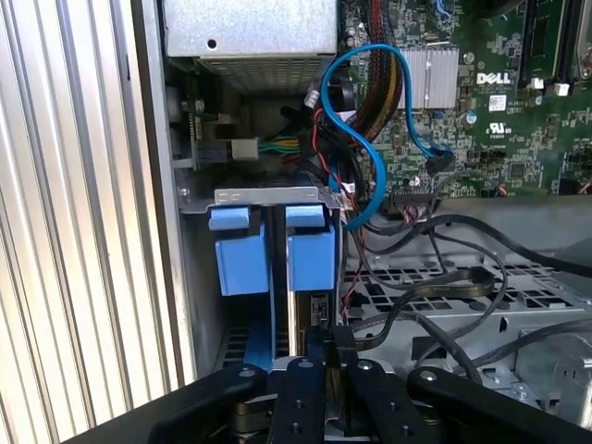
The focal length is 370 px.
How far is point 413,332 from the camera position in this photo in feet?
0.780

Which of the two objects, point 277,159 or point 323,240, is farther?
point 277,159

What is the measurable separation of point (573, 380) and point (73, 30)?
1.325ft

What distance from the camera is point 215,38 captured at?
132 mm

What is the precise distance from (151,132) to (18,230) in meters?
0.260

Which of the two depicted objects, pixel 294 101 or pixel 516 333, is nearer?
pixel 516 333

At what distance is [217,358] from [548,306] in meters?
0.220

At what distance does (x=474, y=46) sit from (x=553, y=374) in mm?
227

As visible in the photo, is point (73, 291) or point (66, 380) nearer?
point (73, 291)

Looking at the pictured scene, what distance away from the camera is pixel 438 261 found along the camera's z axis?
311 millimetres

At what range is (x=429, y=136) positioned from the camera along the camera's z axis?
284 millimetres

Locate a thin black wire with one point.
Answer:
(435,288)

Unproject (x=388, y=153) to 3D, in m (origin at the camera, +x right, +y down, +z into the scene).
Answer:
(0.072, -0.057, 0.286)

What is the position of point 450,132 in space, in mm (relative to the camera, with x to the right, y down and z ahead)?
(119, -73, 284)

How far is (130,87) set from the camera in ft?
0.959

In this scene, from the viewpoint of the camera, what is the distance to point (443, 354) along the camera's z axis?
239mm

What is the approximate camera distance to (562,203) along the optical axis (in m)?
0.314

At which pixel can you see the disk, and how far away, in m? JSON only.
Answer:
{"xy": [298, 306], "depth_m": 0.174}

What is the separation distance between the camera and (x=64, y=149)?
0.982ft
